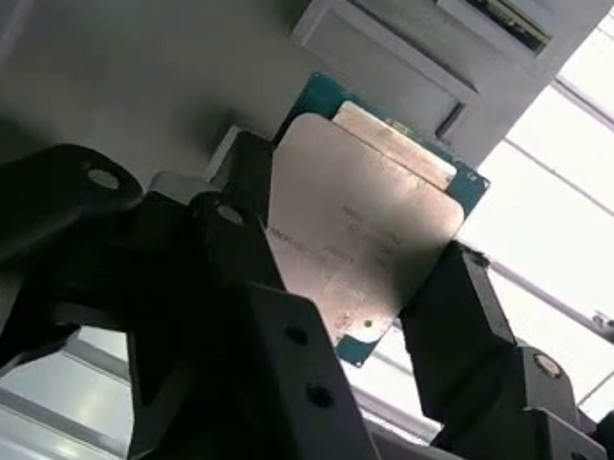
Does the cpu at (367, 230) sit beyond the 20 cm mark from the camera? Return a boolean.
Answer:
false
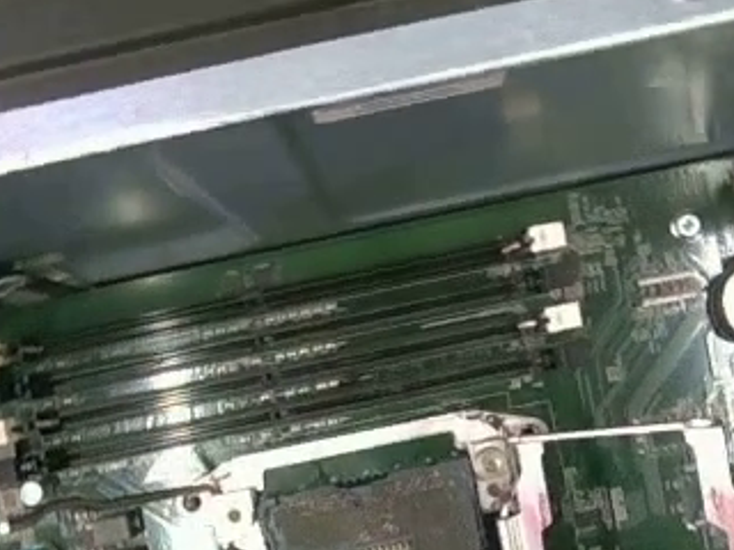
Does pixel (430, 427) sit beyond the 10 cm mark from the camera? Return a boolean.
Answer:
true
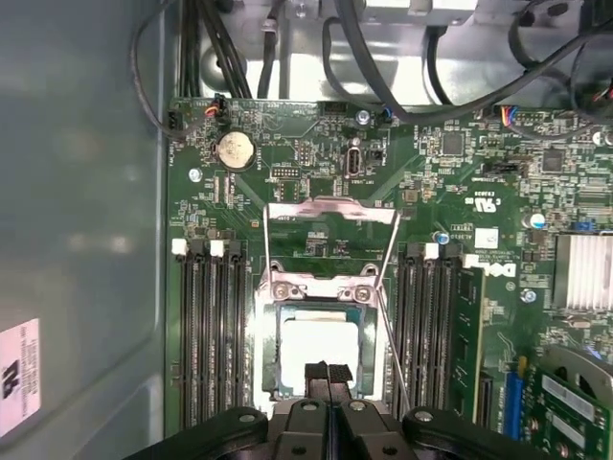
Does the cpu at (316, 348) sit beyond the 10 cm mark from the camera? Return a boolean.
Answer:
true
